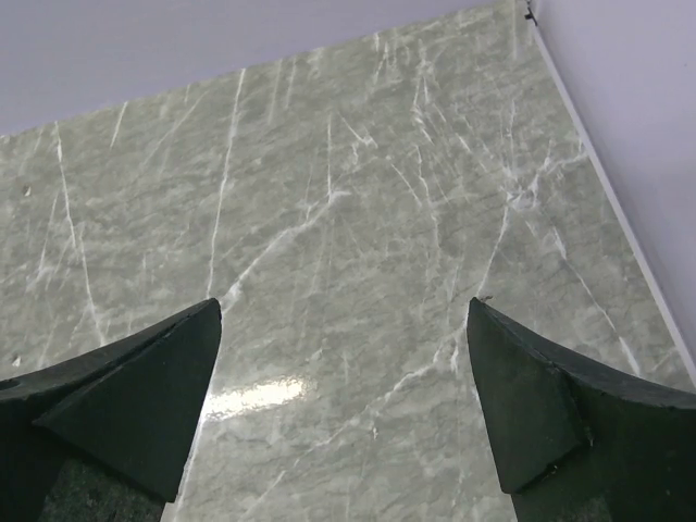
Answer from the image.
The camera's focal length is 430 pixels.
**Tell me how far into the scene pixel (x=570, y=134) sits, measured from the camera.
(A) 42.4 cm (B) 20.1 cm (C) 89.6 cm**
A

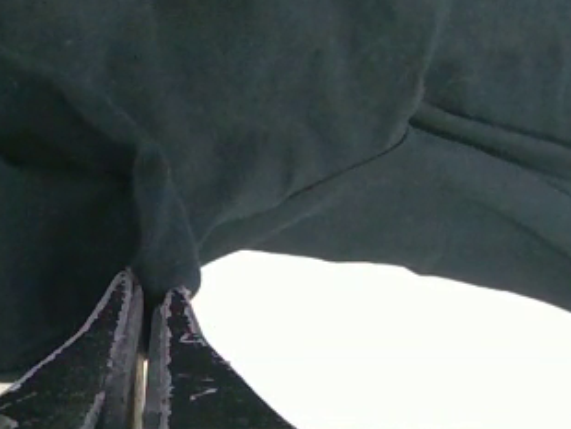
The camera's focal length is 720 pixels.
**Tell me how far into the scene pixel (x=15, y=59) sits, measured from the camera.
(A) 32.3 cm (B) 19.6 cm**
B

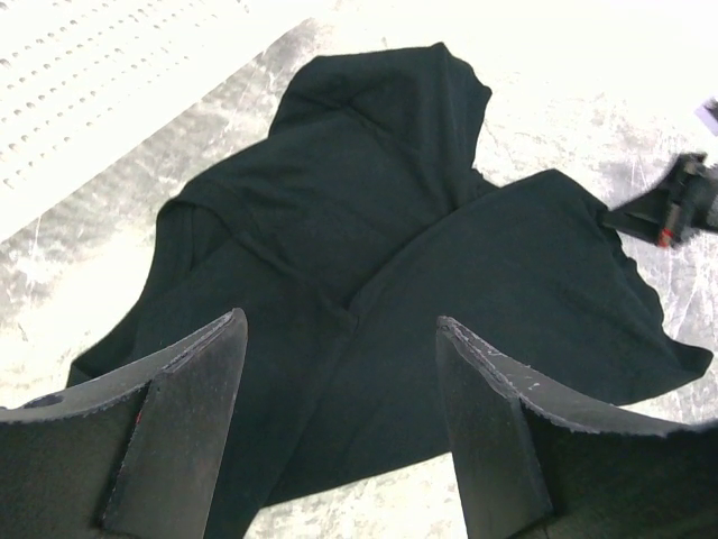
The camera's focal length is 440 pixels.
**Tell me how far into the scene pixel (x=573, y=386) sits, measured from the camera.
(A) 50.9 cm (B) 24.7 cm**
A

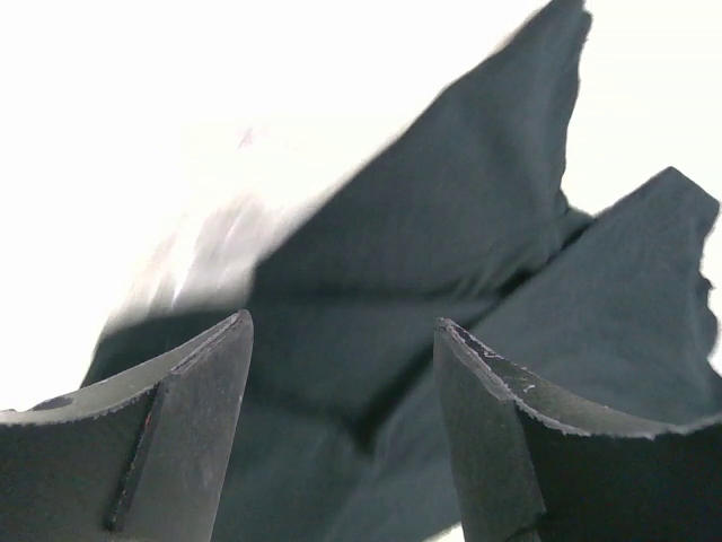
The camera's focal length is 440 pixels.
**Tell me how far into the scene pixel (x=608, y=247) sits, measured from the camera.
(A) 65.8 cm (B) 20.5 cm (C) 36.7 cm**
C

